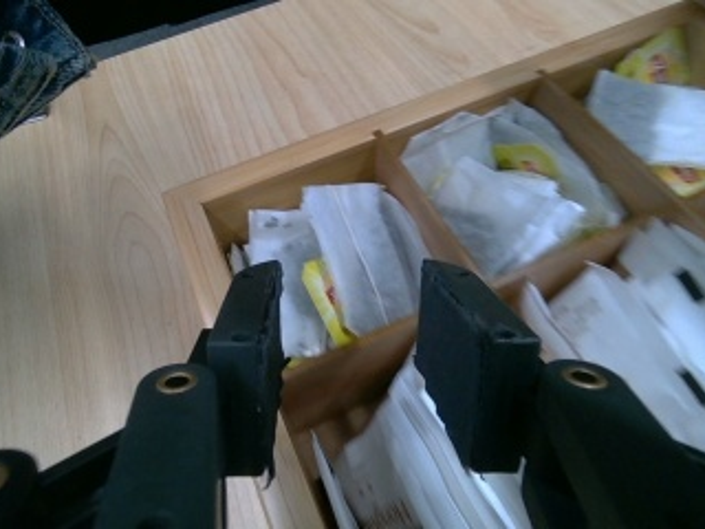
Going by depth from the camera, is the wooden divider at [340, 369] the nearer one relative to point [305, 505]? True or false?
False

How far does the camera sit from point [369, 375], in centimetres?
Roughly 15 centimetres

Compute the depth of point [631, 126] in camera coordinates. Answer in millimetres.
Roughly 185 millimetres

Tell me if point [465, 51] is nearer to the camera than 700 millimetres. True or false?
True

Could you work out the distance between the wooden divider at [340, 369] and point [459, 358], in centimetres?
Roughly 7 centimetres

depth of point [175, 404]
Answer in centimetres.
Roughly 6 centimetres

